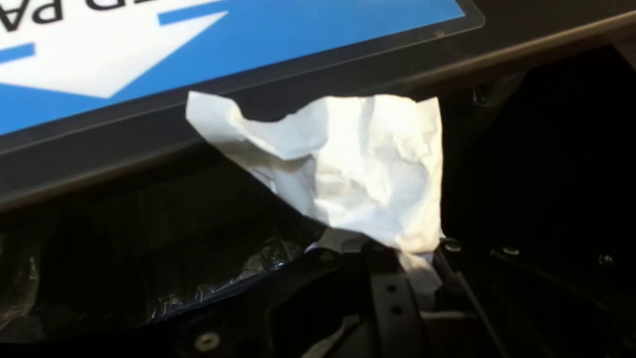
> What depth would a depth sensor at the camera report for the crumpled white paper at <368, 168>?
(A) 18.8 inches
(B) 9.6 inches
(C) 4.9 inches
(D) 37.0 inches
(C)
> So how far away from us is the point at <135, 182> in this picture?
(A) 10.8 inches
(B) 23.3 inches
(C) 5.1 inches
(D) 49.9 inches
(C)
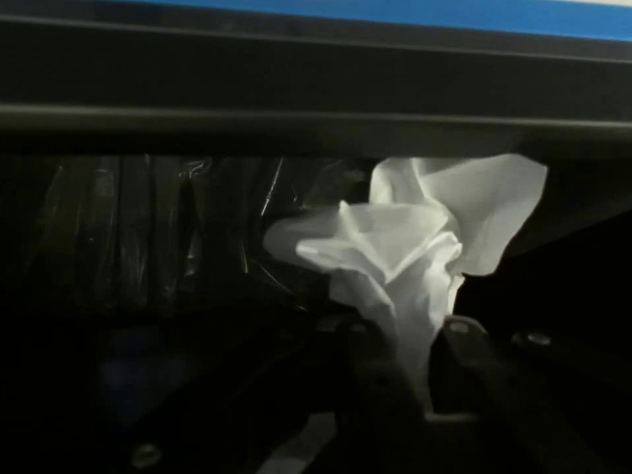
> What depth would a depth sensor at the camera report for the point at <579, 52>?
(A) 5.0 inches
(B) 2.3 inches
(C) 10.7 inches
(A)
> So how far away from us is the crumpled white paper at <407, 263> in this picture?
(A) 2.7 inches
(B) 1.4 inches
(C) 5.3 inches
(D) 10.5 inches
(C)
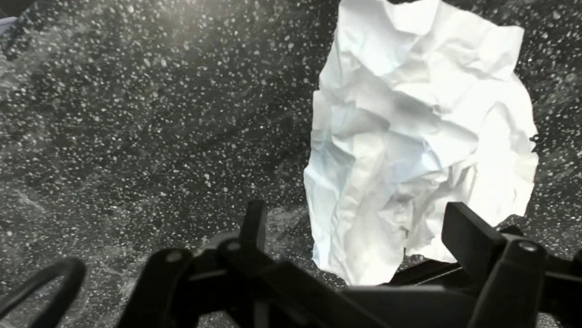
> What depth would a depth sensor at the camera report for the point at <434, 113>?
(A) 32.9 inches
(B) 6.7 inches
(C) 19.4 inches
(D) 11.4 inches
(B)
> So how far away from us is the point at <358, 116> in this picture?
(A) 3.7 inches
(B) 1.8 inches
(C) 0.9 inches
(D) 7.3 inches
(D)
